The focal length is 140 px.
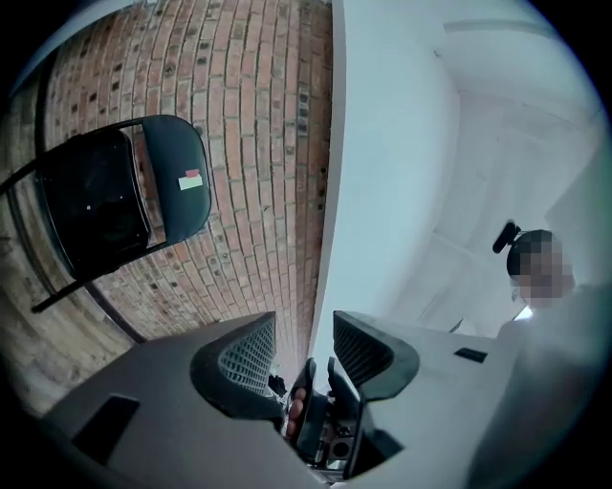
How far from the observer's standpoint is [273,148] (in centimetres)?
49.9

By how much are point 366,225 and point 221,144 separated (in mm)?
752

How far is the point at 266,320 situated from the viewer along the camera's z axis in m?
0.09

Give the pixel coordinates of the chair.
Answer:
(115, 206)

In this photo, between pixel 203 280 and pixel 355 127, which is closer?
pixel 355 127

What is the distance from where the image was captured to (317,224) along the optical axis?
2.529 feet

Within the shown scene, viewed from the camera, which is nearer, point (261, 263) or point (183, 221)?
point (183, 221)

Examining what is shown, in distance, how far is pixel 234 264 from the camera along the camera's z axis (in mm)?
651

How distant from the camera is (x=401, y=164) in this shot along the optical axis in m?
0.65

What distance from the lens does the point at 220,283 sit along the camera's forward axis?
65.8 centimetres

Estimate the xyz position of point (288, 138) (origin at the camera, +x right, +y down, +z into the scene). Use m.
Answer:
(-0.066, -0.419, 0.501)

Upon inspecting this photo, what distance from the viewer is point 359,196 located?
0.62 metres

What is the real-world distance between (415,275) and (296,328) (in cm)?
170.0

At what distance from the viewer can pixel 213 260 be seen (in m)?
0.59

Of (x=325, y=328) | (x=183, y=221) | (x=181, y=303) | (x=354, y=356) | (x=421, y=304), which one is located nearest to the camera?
(x=354, y=356)

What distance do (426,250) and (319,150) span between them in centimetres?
181.5

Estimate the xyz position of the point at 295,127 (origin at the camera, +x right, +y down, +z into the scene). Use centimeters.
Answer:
(-3.9, -46.4, 49.0)

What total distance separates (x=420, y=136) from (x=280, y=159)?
33.69 inches
